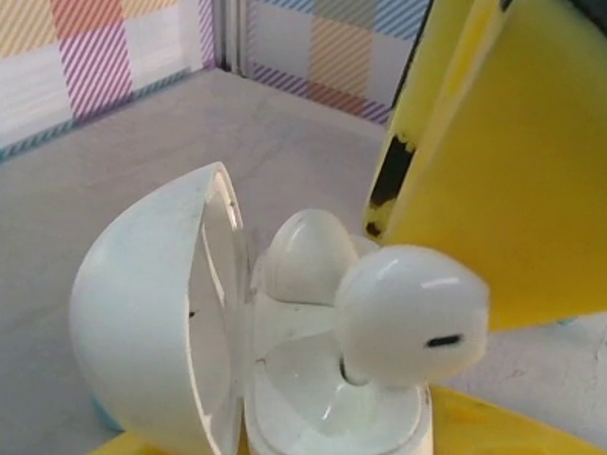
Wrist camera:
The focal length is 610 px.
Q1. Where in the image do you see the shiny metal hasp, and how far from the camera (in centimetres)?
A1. Not in this picture.

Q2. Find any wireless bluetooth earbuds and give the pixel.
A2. column 308, row 254

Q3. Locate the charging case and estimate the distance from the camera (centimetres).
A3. column 157, row 315, 6cm

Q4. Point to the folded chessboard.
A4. Not in frame.

